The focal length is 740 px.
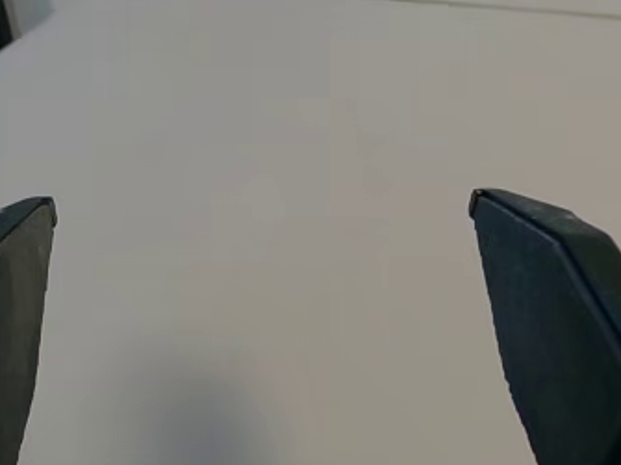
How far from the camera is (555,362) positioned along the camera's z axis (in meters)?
0.097

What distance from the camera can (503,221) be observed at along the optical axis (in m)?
0.112

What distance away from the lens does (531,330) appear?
10.4cm

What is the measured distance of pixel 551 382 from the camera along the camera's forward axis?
98 millimetres

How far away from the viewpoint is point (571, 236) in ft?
0.323
